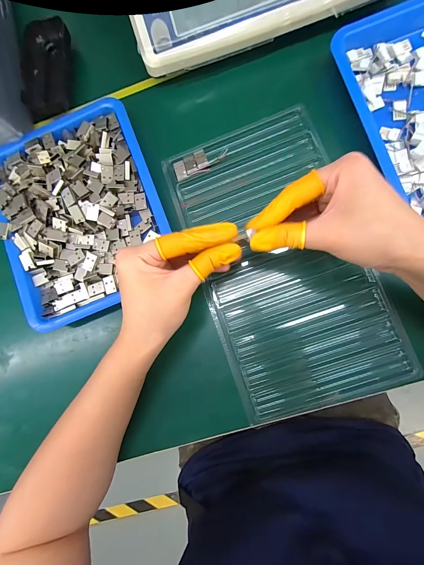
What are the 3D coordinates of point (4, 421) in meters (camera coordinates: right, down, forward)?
(-0.231, 0.155, 0.297)

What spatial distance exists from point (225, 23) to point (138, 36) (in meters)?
0.088

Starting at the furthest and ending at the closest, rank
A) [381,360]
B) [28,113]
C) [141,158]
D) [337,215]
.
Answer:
1. [28,113]
2. [141,158]
3. [381,360]
4. [337,215]

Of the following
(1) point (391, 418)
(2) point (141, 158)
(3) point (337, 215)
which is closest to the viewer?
(3) point (337, 215)

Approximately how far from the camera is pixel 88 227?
28.6 cm

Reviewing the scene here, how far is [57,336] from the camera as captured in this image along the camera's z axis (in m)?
0.297

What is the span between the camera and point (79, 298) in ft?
0.916

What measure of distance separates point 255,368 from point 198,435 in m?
0.089

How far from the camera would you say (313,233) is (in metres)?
0.189

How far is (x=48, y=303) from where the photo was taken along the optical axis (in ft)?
0.919

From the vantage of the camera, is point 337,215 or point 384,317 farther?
point 384,317

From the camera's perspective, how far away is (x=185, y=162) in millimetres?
289

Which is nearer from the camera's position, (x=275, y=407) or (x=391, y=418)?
(x=275, y=407)

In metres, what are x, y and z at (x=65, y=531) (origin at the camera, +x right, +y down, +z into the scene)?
(-0.124, 0.211, 0.226)

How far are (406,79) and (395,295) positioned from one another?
216 mm

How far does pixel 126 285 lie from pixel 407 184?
0.887 ft

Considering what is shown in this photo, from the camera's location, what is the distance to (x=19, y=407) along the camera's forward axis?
0.973ft

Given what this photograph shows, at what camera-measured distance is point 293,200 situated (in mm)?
195

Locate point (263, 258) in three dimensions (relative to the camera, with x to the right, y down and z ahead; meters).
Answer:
(0.055, -0.025, 0.283)

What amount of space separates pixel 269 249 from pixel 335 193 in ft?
0.191

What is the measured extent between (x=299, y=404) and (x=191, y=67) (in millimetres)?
367

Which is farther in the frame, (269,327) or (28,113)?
(28,113)

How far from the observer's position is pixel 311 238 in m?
0.191
